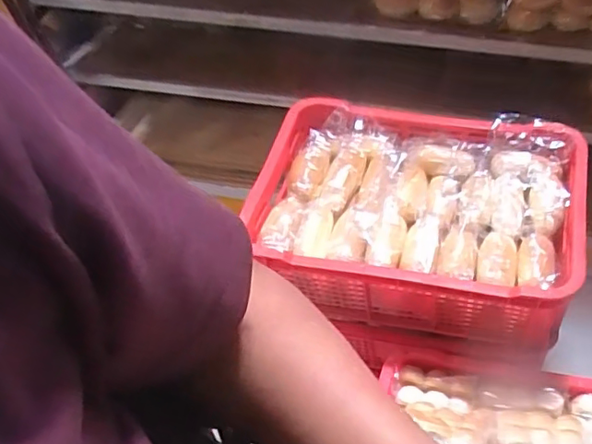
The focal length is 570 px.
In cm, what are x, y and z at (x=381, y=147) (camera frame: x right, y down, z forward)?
(15.2, -12.5, 99.4)

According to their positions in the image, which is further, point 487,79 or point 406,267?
point 487,79

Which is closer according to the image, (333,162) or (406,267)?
(406,267)

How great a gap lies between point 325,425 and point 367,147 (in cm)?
77.3

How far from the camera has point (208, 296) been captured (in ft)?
0.827

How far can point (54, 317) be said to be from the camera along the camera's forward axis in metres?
0.185

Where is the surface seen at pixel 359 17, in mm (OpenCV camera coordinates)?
(127, -377, 1119)

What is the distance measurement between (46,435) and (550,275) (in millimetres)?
729

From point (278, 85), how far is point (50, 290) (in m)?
1.207

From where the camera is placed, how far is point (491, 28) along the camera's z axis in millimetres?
1051

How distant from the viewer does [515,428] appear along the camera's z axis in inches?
29.04

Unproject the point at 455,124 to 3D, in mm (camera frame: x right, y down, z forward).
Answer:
(280, -167, 982)

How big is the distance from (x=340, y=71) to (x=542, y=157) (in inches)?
19.19

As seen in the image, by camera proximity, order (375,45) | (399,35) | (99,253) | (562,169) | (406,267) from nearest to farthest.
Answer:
(99,253), (406,267), (562,169), (399,35), (375,45)

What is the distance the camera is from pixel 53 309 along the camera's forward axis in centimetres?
18.4

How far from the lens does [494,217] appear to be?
856 mm

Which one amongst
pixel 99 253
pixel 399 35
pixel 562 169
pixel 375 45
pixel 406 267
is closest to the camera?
pixel 99 253

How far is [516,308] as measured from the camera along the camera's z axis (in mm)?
776

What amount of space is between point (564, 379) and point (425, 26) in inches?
27.33

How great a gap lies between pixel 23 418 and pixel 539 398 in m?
0.781

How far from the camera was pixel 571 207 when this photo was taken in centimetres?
81.7

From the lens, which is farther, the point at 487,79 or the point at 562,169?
the point at 487,79

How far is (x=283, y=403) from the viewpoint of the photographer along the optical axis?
280 millimetres
